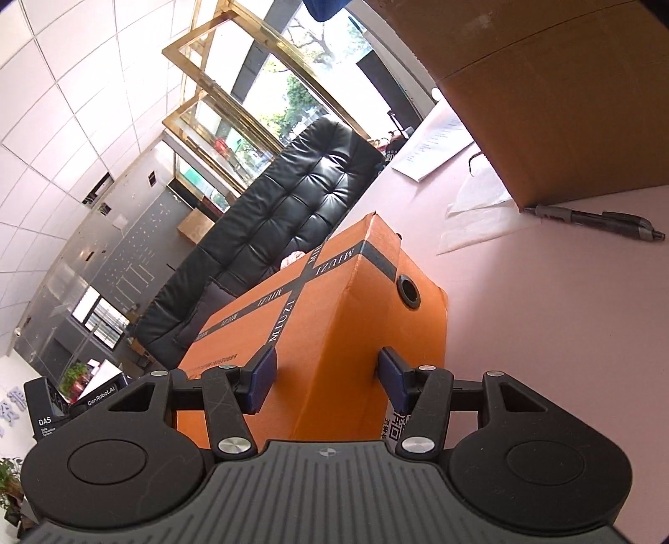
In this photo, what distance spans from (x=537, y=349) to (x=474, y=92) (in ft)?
0.575

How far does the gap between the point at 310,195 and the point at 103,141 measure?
287.1 centimetres

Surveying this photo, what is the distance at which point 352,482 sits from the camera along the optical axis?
0.153ft

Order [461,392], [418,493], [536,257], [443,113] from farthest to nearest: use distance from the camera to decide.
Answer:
1. [443,113]
2. [536,257]
3. [461,392]
4. [418,493]

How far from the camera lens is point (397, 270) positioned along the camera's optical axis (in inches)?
6.85

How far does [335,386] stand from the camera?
118mm

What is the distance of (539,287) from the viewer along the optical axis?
0.592 feet

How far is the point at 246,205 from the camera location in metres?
1.736

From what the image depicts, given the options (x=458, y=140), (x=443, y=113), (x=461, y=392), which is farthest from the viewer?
(x=443, y=113)

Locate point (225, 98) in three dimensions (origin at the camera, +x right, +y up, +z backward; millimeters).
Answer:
(-873, 1557, -2306)

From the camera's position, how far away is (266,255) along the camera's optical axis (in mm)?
1717

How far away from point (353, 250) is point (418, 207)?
277 millimetres

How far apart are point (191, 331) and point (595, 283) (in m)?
1.619

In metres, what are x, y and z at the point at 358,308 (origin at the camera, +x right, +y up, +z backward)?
(0.015, -0.014, -0.142)

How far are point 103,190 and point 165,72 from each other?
2073 millimetres

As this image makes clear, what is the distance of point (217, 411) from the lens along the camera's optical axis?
2.74 inches

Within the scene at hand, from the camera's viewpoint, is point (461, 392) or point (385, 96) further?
point (385, 96)

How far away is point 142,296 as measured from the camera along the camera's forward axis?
4.310m

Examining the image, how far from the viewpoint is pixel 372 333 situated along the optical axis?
0.463 feet

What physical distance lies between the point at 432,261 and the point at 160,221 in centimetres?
517.2

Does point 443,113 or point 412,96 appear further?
point 412,96

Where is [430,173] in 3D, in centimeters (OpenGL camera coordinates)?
(16.3, 16.4, -45.3)

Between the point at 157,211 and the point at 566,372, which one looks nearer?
the point at 566,372
